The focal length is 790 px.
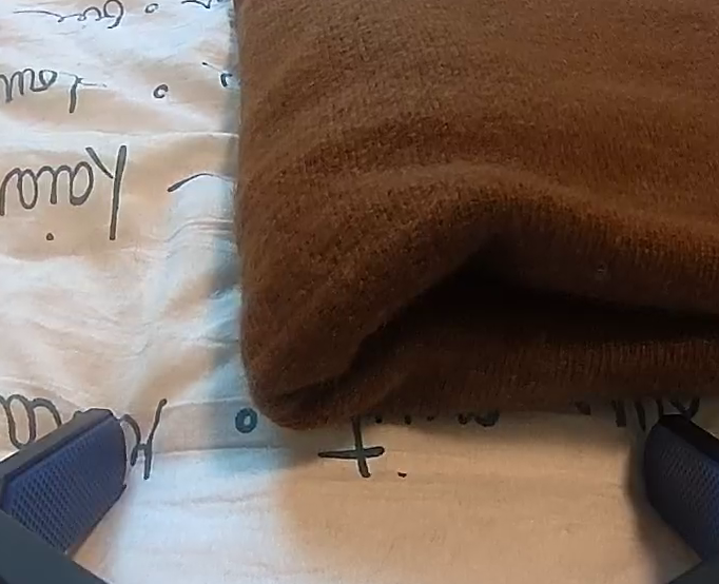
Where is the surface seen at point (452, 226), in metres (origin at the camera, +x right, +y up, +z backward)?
(0.014, 0.010, -0.120)

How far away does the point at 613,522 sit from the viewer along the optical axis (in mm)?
127

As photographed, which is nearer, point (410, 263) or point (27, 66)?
point (410, 263)

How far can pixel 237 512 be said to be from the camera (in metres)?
0.13

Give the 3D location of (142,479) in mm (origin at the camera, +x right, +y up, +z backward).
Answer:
(-39, -34, -136)

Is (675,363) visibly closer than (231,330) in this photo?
Yes

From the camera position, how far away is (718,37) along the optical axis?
0.601ft

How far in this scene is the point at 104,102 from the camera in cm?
21.9

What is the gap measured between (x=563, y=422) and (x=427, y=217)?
0.05m

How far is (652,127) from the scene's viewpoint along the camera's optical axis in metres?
0.15

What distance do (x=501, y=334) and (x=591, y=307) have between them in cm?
1.7

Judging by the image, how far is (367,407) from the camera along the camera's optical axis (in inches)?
5.19

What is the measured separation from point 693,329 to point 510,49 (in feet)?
0.24

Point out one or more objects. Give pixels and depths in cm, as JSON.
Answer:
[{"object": "folded brown garment", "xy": [589, 123], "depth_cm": 14.7}]

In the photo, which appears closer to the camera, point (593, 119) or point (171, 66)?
point (593, 119)

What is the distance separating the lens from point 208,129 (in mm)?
206

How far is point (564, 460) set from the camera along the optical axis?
0.448ft
